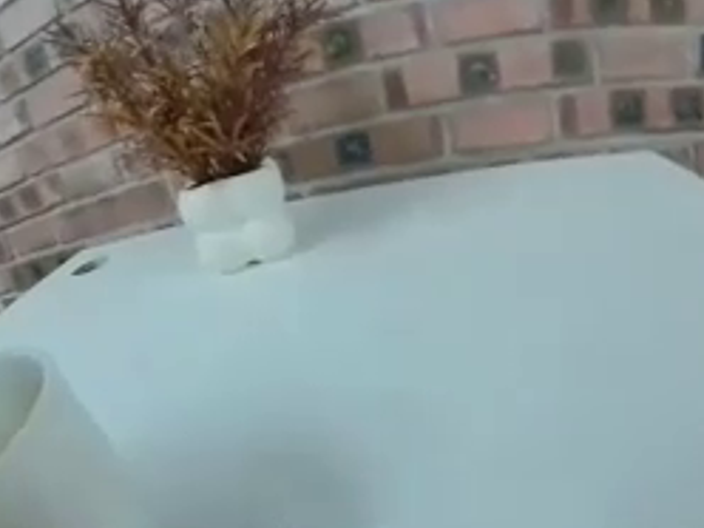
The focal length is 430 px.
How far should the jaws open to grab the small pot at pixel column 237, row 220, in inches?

Best guess: 3.3 in.

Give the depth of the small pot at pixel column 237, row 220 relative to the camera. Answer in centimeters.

Approximately 34.8 cm.

